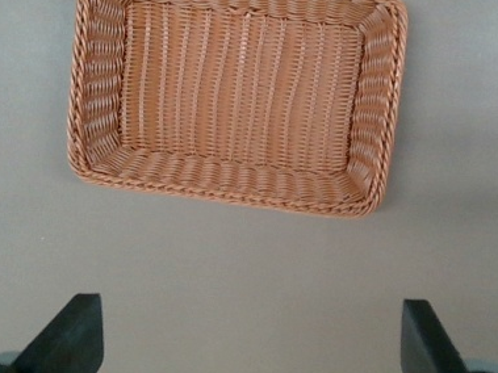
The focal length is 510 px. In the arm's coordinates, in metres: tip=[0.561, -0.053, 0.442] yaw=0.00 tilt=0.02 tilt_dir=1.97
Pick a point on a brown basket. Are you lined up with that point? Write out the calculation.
Brown basket: at (230, 83)
Where the gripper would land: (280, 160)
Gap right in the picture ≈ -0.055 m
Gap up in the picture ≈ 0.091 m
Picture right, in the arm's axes = (cos(yaw), sin(yaw)) = (cos(0.00), sin(0.00)) = (1.000, 0.000)
Picture up, in the arm's axes = (-sin(yaw), cos(yaw)) = (0.000, 1.000)
Move = gap right · picture right + gap up · picture up = -0.055 · (1.000, 0.000) + 0.091 · (0.000, 1.000) = (-0.055, 0.091) m
New position = tip + move = (0.561, -0.053) + (-0.055, 0.091) = (0.506, 0.038) m
Length of the move = √((-0.055)² + 0.091²) = 0.106 m
Lined up (within 0.02 m)? 0.106 ≥ 0.02, so no
